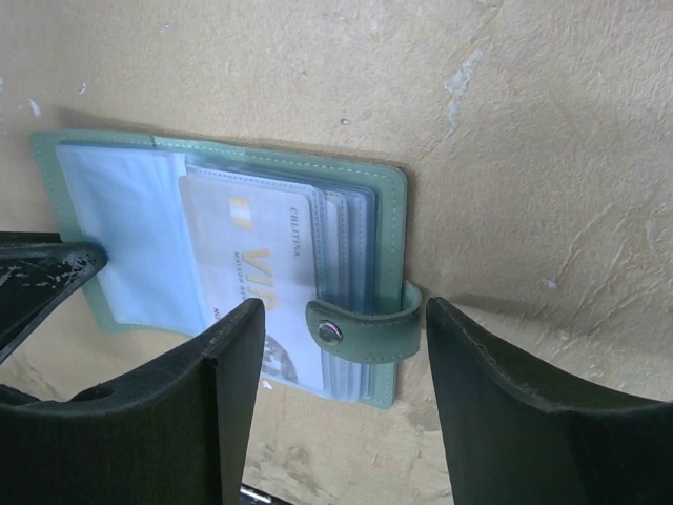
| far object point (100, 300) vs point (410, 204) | point (100, 300) |
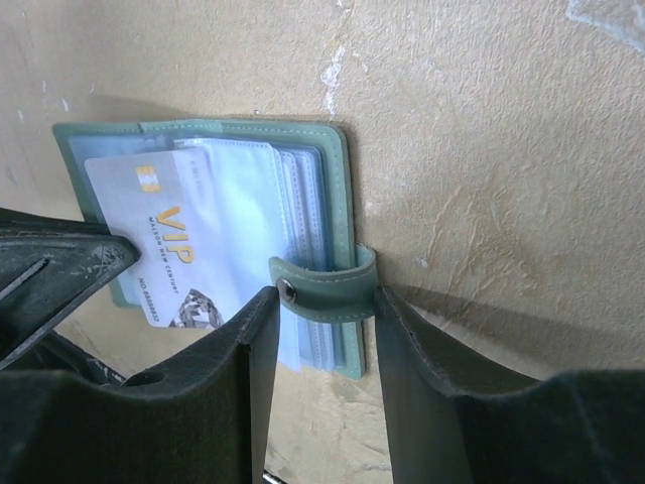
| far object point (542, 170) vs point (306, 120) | point (306, 120) |
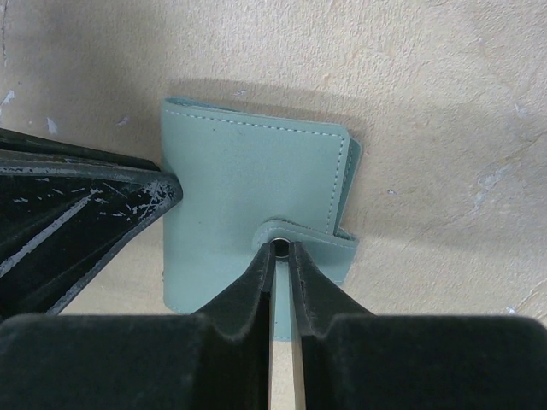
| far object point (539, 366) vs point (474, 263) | point (474, 263) |
